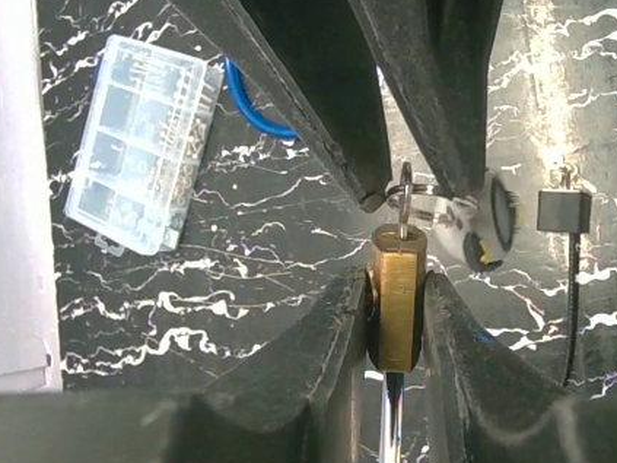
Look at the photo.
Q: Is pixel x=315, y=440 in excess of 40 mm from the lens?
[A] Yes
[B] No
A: A
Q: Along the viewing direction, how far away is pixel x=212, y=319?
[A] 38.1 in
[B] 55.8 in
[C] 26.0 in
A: C
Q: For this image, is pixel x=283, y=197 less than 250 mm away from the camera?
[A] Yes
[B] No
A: B
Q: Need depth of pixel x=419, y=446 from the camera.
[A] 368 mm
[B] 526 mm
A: B
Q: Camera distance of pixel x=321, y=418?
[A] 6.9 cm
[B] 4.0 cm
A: A
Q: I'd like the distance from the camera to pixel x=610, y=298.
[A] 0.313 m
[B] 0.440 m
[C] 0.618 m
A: B
